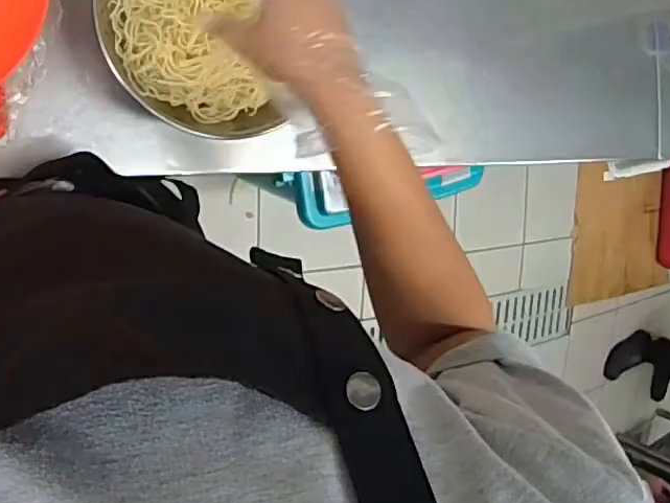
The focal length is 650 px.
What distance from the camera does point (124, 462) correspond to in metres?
0.203

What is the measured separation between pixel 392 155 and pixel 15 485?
0.307m

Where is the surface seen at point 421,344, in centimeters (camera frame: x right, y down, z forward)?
(6.3, 6.5, 45.3)

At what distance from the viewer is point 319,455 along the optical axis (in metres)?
0.219

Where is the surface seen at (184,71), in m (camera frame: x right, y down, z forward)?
(-0.122, -0.150, 0.508)

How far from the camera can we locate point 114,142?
562mm

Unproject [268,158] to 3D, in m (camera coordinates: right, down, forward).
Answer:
(-0.075, -0.106, 0.726)

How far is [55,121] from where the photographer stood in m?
0.521

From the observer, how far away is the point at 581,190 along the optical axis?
2.076 metres

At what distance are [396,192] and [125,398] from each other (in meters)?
0.243

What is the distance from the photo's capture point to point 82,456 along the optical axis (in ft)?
0.654

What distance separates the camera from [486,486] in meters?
0.223

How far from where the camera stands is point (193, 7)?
0.492m

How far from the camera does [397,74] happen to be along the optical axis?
0.712 meters
